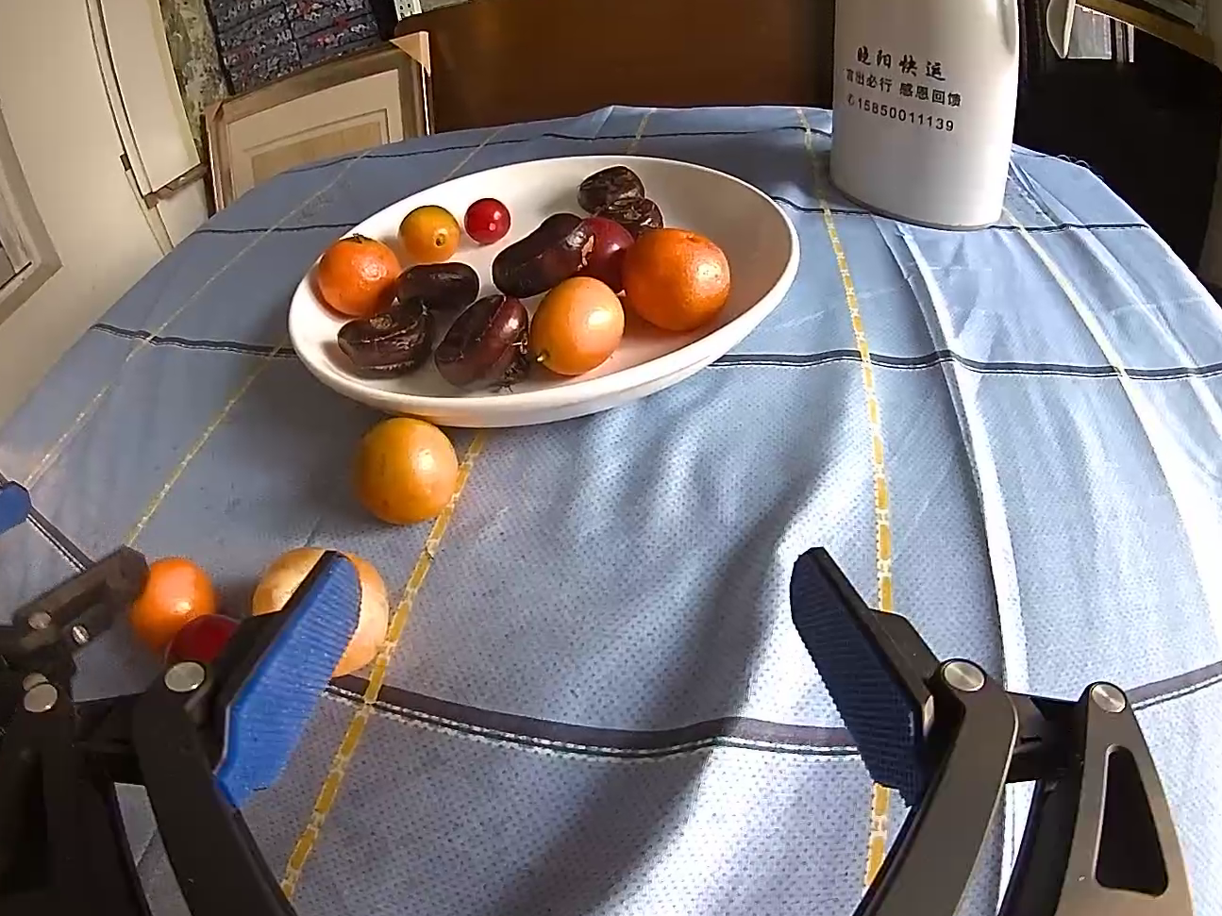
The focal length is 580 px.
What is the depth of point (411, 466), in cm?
18.5
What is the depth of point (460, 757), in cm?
13.7
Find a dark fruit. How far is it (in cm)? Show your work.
Pixel: (560, 246)
Edge pixels: (500, 289), (587, 227)
Span in the image = sqrt((587 - 500)^2 + (289 - 227)^2) = 107 px
Physical span: about 4.3 cm
Depth = focal length * physical span / span in the image = 580 * 4.3 / 107 = 23.3 cm
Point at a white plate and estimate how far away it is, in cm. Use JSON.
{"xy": [723, 208], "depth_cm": 31.7}
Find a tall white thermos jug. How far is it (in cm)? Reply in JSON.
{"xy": [928, 16], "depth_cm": 24.6}
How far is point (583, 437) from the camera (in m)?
0.22
